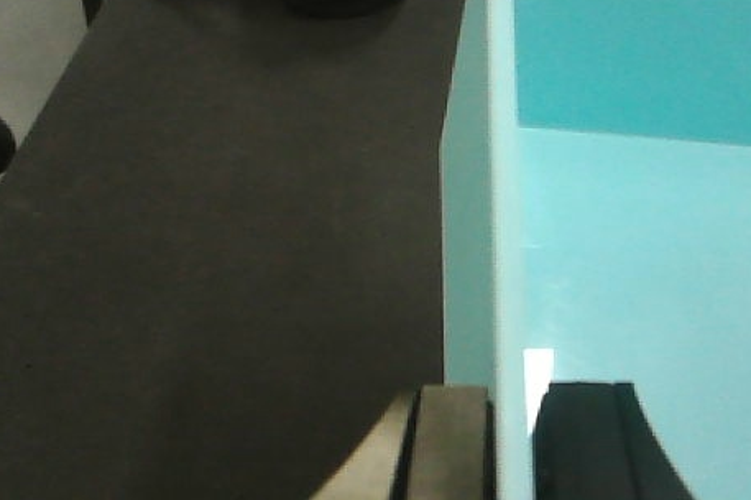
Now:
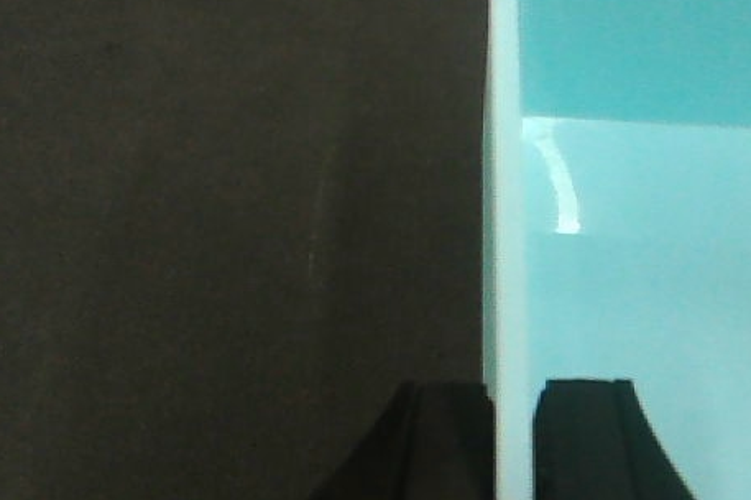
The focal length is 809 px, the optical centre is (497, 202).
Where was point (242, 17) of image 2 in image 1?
[252, 244]
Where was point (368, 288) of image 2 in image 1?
[337, 438]
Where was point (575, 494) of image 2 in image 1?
on the gripper
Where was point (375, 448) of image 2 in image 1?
on the gripper
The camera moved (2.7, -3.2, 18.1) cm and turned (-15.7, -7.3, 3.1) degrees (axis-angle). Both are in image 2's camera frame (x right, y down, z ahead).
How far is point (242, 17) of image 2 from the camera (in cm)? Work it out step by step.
In image 1: (252, 244)
Lens distortion: small
Corrected for the turn = (252, 244) rotated by (15.7, 7.3, -3.1) degrees = (354, 32)
Shift in x = 354 − 242 = 112 px
Pixels from centre = 354 − 497 = -143 px
Depth = (focal length × move right − pixels from centre × move ahead) / shift = (809 × 2.7 − (-143) × 18.1) / 112 = (2184.3 − (-2588.3)) / 112 = 4772.6 / 112 = 42.6 cm
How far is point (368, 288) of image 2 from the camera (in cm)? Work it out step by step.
In image 1: (337, 438)
Lens distortion: small
Corrected for the turn = (337, 438) rotated by (15.7, 7.3, -3.1) degrees = (453, 213)
Shift in x = 453 − 368 = 85 px
Pixels from centre = 453 − 497 = -44 px
Depth = (focal length × move right − pixels from centre × move ahead) / shift = (809 × 2.7 − (-44) × 18.1) / 85 = (2184.3 − (-796.4)) / 85 = 2980.7 / 85 = 35.1 cm
